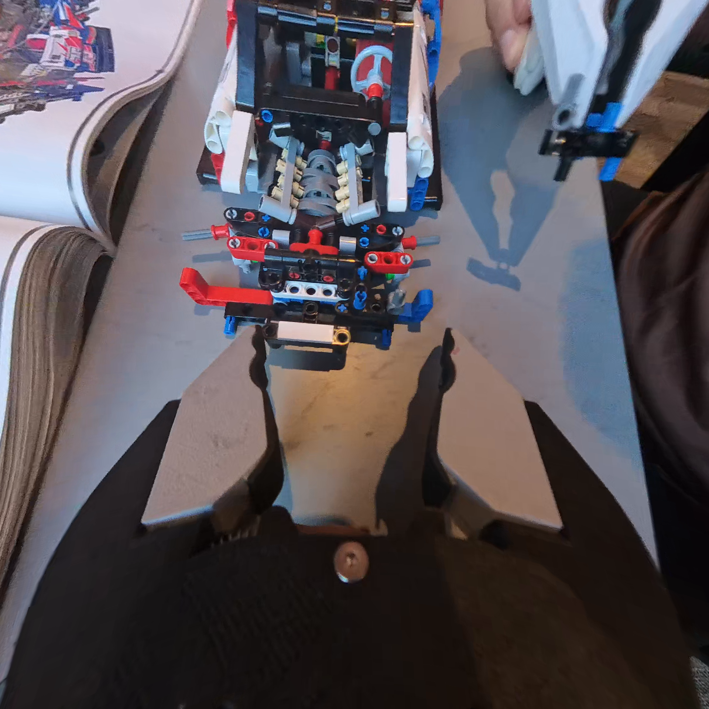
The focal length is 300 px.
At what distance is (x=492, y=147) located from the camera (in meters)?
0.206

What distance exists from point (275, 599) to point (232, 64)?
0.197 metres

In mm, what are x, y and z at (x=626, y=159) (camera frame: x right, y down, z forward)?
(1079, -774, 1182)

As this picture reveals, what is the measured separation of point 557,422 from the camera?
0.516 ft

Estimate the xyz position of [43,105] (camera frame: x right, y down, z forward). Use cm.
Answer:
(-14.6, -11.7, 14.0)

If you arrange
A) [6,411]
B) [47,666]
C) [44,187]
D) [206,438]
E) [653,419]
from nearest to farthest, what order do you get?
[47,666]
[206,438]
[6,411]
[44,187]
[653,419]

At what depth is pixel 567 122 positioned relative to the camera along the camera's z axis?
111mm

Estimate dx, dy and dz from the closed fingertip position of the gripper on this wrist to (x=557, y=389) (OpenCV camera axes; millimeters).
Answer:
(111, 34, 10)

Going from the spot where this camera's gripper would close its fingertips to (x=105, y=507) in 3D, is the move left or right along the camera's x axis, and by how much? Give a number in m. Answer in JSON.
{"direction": "left", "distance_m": 0.051}

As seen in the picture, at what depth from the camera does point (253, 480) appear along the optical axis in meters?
0.067

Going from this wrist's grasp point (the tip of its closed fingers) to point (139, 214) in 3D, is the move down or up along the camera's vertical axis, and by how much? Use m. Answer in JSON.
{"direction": "up", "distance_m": 0.063}

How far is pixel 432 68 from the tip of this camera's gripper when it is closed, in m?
0.162

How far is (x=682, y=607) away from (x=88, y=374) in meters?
0.426

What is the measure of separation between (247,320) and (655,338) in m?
0.309

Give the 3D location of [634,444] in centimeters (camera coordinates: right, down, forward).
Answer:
(14.9, 4.8, 15.8)

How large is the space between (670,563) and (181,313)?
0.377m

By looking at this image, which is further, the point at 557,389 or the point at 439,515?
the point at 557,389

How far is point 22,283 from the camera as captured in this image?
113mm

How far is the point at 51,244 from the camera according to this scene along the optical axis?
123mm

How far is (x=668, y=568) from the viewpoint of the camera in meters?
0.222

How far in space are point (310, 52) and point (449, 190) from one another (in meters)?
0.104

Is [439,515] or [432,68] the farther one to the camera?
[432,68]

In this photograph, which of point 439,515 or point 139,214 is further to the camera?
point 139,214

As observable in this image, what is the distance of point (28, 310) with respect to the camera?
116 mm

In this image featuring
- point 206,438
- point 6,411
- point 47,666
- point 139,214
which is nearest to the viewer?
point 47,666

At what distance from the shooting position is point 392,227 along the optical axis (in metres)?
0.147

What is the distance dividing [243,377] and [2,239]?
11.6cm
